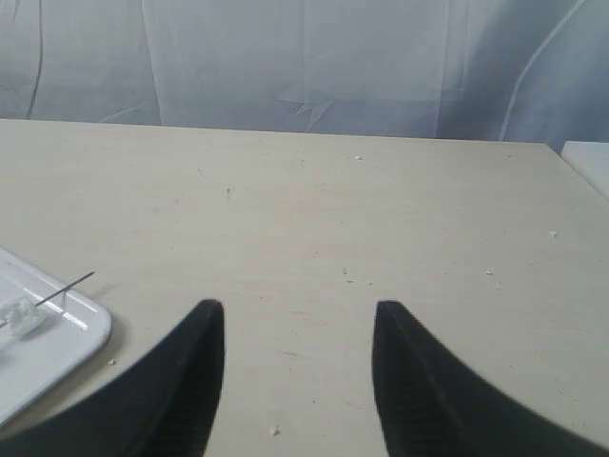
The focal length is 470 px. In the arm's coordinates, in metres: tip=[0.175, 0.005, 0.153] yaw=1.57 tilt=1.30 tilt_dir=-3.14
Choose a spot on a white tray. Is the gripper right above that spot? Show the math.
White tray: pixel (34, 361)
Going straight down, the gripper lands: below the picture
Gap right in the picture ~ -0.177 m
Gap up in the picture ~ 0.122 m
Picture right, in the arm's axes = (cos(yaw), sin(yaw)) = (cos(1.57), sin(1.57)) = (0.001, 1.000)
Picture up, in the arm's axes = (-sin(yaw), cos(yaw)) = (-1.000, 0.001)
Move = gap right * picture right + gap up * picture up = -0.177 * (0.001, 1.000) + 0.122 * (-1.000, 0.001) = (-0.122, -0.177) m
New position = tip + move = (0.175, 0.005) + (-0.122, -0.177) = (0.053, -0.172) m
Length of the move = sqrt((-0.122)**2 + (-0.177)**2) = 0.215 m
Lined up (within 0.02 m)? 0.215 >= 0.02, so no
